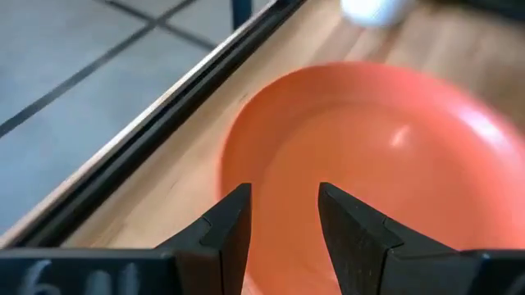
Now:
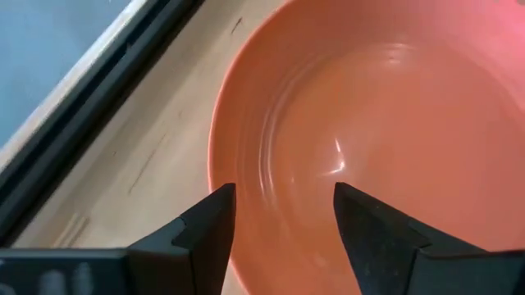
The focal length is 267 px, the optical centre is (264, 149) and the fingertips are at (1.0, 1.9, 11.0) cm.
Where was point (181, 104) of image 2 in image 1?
[200, 147]
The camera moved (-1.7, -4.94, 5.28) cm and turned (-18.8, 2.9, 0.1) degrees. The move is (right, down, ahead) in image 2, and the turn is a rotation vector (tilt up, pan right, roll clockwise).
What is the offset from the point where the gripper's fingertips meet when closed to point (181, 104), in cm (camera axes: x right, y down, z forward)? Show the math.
In image 1: (200, 147)
Lens distortion: small
Without the rotation = (200, 147) rotated by (18.8, -2.9, -0.1) degrees = (181, 55)
Shift in y = 55 - 104 = -49 px
Pixels from centre = 55 - 149 = -94 px
Depth = (focal length · move down - pixels from centre · move ahead) / shift = (267 · (-4.94) - (-94) · 5.28) / (-49) = (-1318.98 - (-496.32)) / (-49) = -822.66 / (-49) = 16.8 cm
Right of the camera = (x - centre x) · depth / focal length = (181 - 264) · 16.8 / 267 = -5.2 cm
Down from the camera = (y - centre y) · depth / focal length = (104 - 149) · 16.8 / 267 = -2.8 cm
Offset = (right, down, depth) - fingertips = (-5.2, -2.8, 16.8) - (1.0, 1.9, 11.0) = (-6.2, -4.7, 5.8) cm
Between the fingers? no
